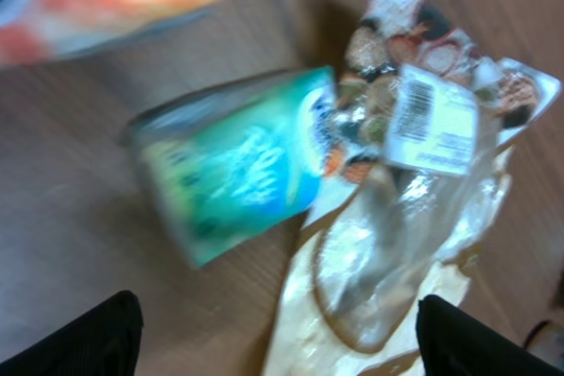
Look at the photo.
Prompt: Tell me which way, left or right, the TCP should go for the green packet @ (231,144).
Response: left

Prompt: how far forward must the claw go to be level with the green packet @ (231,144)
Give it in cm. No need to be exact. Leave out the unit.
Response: 4

